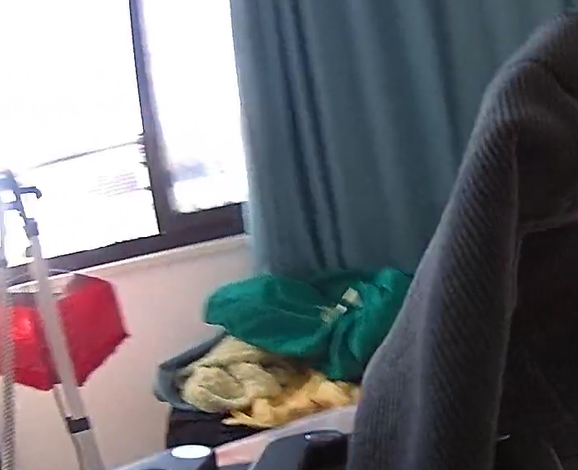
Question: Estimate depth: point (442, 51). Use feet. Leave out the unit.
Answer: 6.0

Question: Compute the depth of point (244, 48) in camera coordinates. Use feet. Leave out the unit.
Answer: 5.7

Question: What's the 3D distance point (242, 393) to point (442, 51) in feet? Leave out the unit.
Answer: 3.9

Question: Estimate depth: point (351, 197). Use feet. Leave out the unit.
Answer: 5.9

